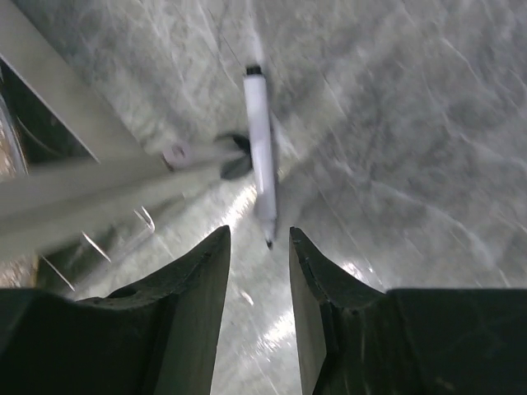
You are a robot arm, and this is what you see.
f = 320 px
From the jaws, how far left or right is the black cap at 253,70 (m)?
0.003 metres left
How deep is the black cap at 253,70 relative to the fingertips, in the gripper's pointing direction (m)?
~0.056 metres
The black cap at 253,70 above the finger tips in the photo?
yes
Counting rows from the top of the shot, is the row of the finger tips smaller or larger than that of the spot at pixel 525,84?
larger
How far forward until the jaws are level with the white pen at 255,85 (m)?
~0.048 metres
